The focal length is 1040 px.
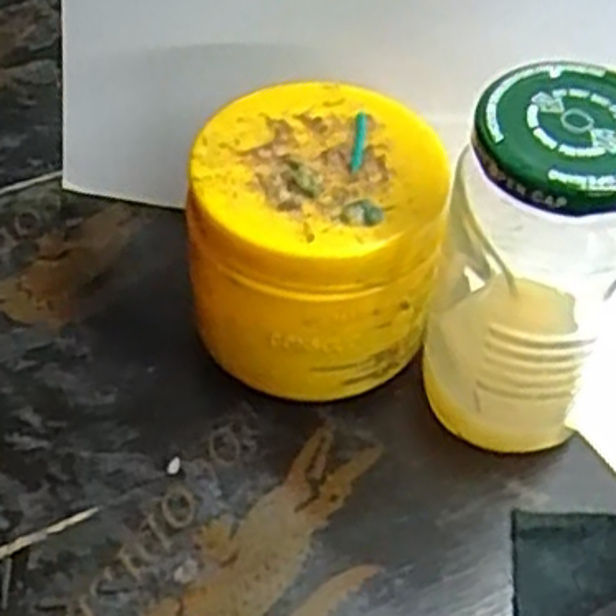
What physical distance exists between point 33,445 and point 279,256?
0.423 feet

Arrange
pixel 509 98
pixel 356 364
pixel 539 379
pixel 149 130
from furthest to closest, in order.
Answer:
pixel 149 130
pixel 356 364
pixel 539 379
pixel 509 98

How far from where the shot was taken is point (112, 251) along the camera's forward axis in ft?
1.496

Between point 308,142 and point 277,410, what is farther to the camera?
point 277,410

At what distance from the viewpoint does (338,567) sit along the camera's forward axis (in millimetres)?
367

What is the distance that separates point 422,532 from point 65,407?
144 millimetres

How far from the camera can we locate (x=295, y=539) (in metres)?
0.373

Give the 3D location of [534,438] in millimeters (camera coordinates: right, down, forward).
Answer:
(81, 46, 380)

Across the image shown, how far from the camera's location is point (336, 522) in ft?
1.240

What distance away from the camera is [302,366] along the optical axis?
378 mm

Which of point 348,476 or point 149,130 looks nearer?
point 348,476

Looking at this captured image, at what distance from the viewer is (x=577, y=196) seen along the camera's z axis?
0.294 metres

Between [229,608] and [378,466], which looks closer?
[229,608]

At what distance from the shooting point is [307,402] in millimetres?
402

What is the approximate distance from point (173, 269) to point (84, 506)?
0.380 ft

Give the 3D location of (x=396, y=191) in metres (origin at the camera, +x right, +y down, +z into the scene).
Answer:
(0.030, -0.040, 0.354)

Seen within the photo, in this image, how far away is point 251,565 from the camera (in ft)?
1.199

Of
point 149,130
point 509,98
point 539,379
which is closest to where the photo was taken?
point 509,98

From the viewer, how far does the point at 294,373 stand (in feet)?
1.257

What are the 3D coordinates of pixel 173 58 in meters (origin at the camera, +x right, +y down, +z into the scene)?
(-0.056, -0.105, 0.429)

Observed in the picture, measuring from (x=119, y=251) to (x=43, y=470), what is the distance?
112 mm

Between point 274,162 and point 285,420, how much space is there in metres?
0.103

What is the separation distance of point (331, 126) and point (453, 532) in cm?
15.1
